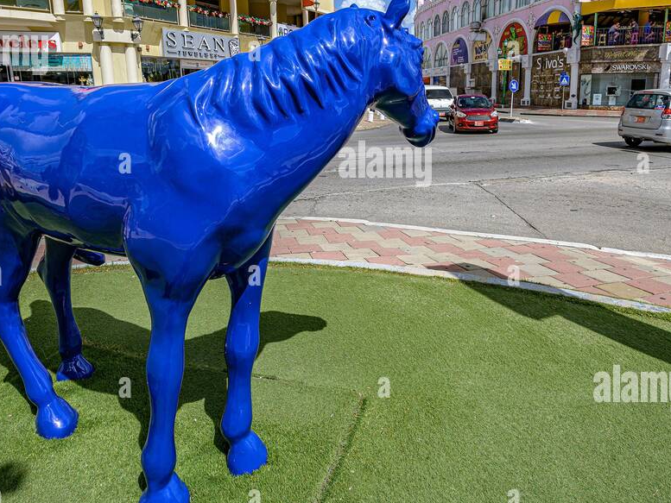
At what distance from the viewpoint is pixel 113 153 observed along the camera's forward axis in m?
1.83

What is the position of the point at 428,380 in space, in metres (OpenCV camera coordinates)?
(0.56, 0.74, 2.94)

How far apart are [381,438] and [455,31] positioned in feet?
184

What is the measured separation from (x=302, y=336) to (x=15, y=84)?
2148 mm

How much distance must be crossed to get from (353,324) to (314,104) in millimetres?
2157

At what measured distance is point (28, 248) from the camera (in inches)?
101

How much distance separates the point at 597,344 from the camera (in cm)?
318

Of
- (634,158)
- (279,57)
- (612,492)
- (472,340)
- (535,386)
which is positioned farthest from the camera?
(634,158)

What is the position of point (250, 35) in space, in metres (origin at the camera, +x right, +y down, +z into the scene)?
(-4.18, -10.91, 24.44)

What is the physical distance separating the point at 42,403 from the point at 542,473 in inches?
92.3

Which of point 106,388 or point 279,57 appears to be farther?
point 106,388

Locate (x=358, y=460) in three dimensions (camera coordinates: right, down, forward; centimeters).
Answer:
(12, 94, 236)

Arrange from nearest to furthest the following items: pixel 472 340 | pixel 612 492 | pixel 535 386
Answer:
pixel 612 492
pixel 535 386
pixel 472 340

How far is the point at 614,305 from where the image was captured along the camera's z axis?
3701 millimetres

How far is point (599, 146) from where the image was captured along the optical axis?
526 inches

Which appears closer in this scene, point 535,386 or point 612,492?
point 612,492

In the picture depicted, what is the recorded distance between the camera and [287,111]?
1.72 meters

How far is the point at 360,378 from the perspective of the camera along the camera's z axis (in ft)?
9.81

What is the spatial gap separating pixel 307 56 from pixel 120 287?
11.1ft

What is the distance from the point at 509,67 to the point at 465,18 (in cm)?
2043

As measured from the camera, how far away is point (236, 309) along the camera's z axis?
231 centimetres

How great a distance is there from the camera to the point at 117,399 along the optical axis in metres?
2.90

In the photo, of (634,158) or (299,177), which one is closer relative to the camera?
(299,177)
